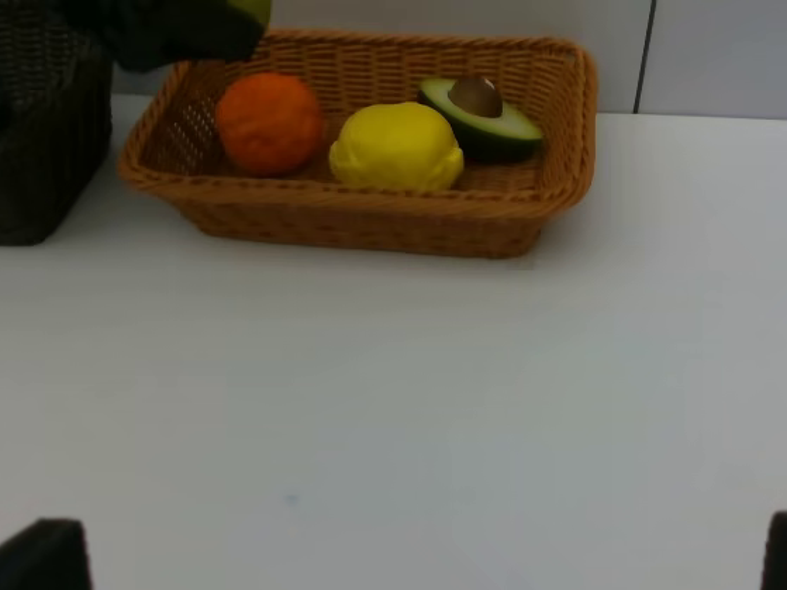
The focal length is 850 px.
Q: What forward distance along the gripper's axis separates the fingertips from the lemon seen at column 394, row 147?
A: About 43.8 centimetres.
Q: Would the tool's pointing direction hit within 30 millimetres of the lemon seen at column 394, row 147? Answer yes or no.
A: yes
